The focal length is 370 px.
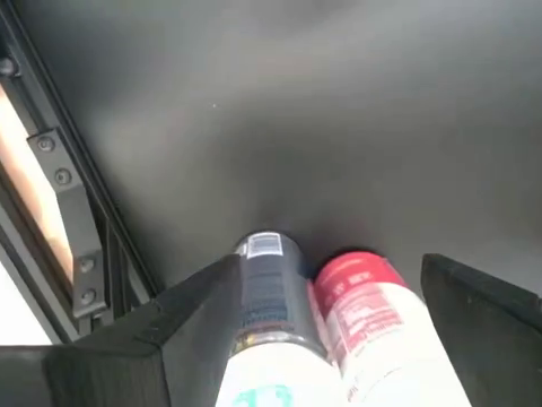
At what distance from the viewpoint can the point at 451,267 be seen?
0.295ft

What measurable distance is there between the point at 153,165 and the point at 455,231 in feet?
0.73

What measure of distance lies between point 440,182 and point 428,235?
4.1cm

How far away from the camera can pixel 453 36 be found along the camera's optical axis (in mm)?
227

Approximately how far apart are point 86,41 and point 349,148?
177 millimetres

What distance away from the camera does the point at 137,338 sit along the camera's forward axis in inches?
2.36

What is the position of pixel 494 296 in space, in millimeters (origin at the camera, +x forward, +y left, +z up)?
(73, -47, -20)

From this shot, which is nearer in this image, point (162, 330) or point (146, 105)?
point (162, 330)

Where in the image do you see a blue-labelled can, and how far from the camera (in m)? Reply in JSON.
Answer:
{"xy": [265, 296], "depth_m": 0.172}

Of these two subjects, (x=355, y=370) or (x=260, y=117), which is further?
(x=260, y=117)

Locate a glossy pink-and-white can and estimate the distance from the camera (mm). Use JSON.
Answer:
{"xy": [367, 311], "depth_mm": 186}

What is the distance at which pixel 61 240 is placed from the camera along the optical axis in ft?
0.85

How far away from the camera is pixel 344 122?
0.24 metres

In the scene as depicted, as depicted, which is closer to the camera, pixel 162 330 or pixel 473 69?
pixel 162 330

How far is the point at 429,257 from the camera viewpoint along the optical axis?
101 millimetres

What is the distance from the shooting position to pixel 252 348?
13.8cm

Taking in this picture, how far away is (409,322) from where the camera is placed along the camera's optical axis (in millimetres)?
169

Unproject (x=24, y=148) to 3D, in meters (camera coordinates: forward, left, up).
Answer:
(0.242, 0.156, 0.035)

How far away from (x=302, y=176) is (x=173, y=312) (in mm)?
191
